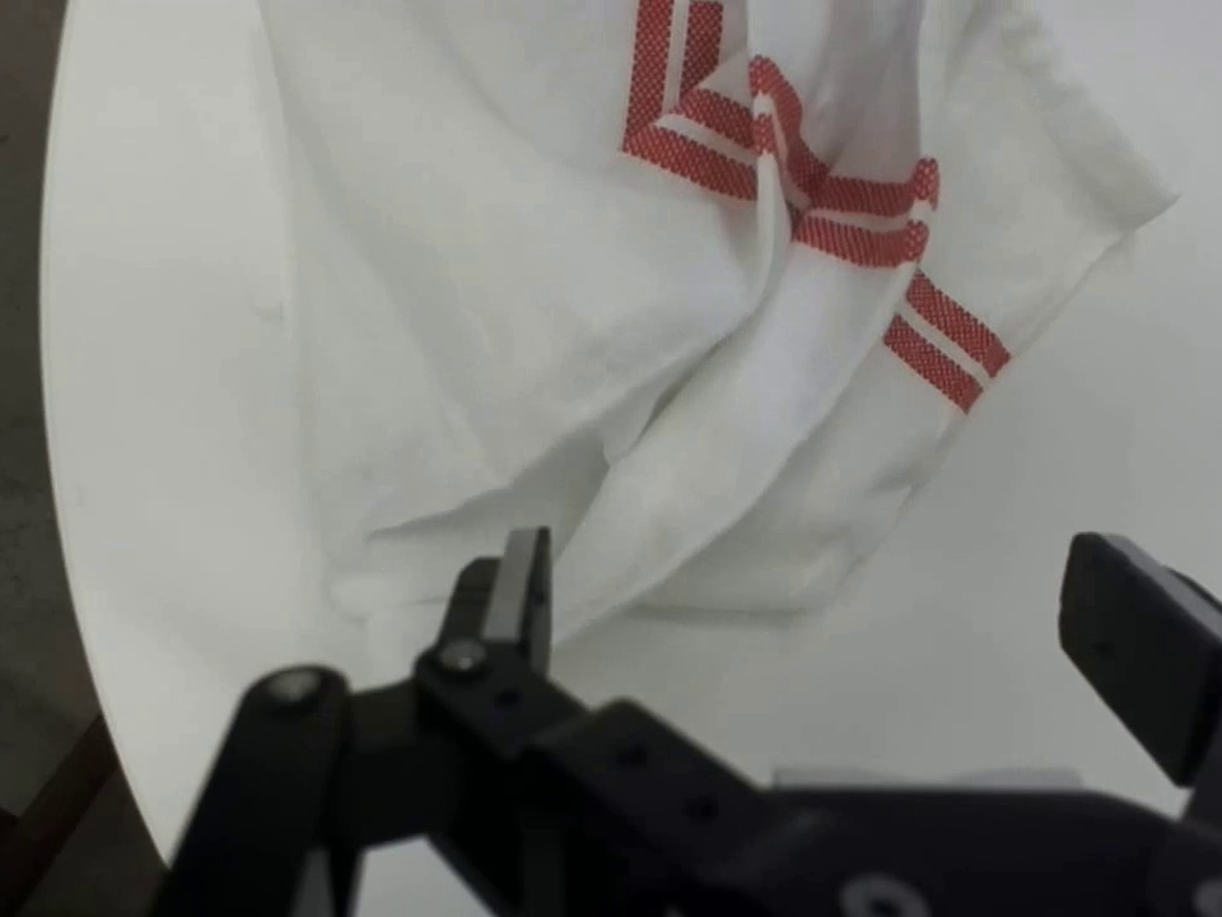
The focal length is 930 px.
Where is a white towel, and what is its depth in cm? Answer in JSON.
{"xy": [640, 352], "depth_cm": 21.6}
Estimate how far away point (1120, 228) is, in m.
0.280
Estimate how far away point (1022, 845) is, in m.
0.090
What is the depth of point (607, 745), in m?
0.092
